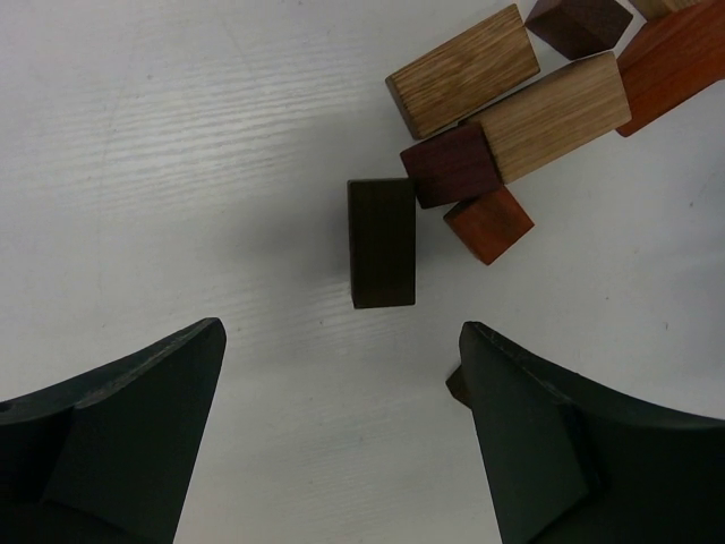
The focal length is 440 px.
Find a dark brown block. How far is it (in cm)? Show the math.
Location: (451, 169)
Opposite edges: (439, 136), (463, 200)
Size in the image = √((463 − 439)² + (200 − 136)²) = 68 px
Physical size ≈ 3.0 cm
Distance from the camera = focal length × physical size / size in the image = 440 × 3.0 / 68 = 19.4 cm
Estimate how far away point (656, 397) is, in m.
0.262
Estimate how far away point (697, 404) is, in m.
0.266
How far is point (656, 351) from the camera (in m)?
0.252
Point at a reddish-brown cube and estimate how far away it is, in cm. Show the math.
Location: (489, 223)
Opposite edges: (464, 242), (514, 199)
Size in the image = √((514 − 464)² + (242 − 199)²) = 66 px
Physical size ≈ 3.0 cm
Distance from the camera = focal length × physical size / size in the image = 440 × 3.0 / 66 = 20.0 cm
